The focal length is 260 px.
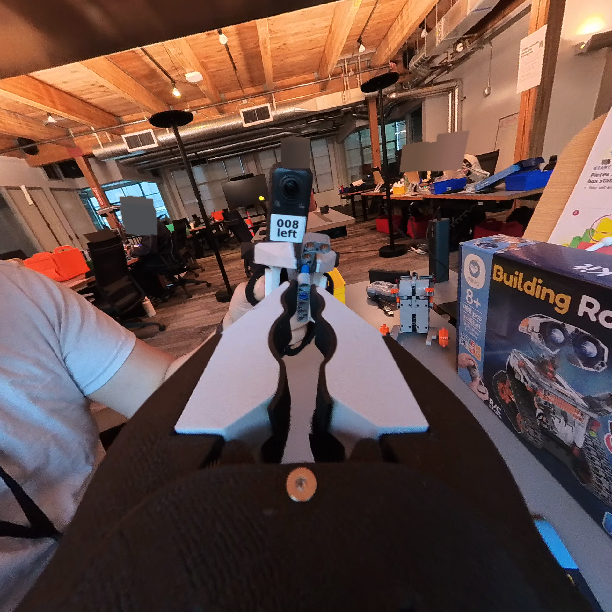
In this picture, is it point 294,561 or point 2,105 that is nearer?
point 294,561

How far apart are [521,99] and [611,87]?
11.340ft

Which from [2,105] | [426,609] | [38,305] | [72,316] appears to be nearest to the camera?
[426,609]

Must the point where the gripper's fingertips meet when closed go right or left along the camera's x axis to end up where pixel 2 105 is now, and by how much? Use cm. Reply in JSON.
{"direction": "left", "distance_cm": 509.3}

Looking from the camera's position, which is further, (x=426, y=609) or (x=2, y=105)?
(x=2, y=105)

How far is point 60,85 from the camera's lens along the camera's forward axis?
13.817 ft

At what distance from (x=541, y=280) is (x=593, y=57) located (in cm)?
691.5

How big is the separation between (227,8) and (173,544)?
10.494ft

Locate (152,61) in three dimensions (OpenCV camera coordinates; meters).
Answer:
(-2.473, -3.945, 4.146)

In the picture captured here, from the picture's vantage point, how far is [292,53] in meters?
4.729

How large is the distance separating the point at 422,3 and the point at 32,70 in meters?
5.040

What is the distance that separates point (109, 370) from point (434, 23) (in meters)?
6.559

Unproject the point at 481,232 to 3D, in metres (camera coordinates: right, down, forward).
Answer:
(1.915, -0.798, 2.802)

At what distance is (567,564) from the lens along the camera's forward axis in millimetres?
214

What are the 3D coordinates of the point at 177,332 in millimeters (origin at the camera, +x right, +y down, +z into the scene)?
(-1291, 263, 2571)

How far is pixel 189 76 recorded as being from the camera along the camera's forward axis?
412.9cm

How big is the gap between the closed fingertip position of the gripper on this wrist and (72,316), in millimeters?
371

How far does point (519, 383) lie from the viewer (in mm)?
291

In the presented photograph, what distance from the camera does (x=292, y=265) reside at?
14.9cm

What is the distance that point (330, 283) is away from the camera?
0.753 feet

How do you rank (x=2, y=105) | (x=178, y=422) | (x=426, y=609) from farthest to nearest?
1. (x=2, y=105)
2. (x=178, y=422)
3. (x=426, y=609)

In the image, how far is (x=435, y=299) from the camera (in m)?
0.683

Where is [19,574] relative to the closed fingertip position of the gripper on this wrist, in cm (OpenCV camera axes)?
(-30.0, 29.5, 11.7)

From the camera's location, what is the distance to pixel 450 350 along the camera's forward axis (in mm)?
492

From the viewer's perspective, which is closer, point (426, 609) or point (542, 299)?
point (426, 609)

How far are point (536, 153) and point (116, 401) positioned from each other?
13.257 feet

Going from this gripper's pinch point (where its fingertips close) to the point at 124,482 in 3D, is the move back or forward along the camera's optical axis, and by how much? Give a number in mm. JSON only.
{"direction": "back", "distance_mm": 99}
